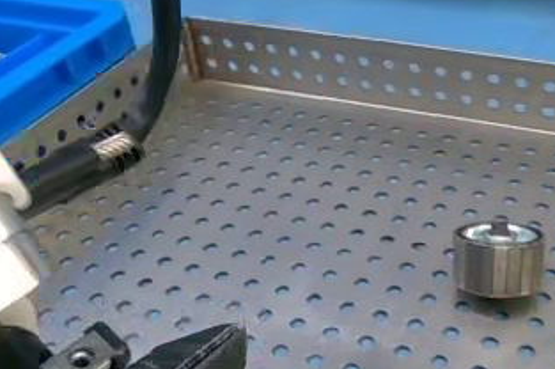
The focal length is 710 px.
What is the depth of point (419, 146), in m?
0.382
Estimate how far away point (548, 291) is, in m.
0.292
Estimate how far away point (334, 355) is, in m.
0.276
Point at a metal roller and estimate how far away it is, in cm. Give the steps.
Pixel: (499, 254)
Opposite edges: (454, 257), (543, 257)
Span in the image = 543 - 454 = 89 px
Real span: about 3.4 cm
Depth = focal length * real span / span in the image = 710 * 3.4 / 89 = 27.1 cm
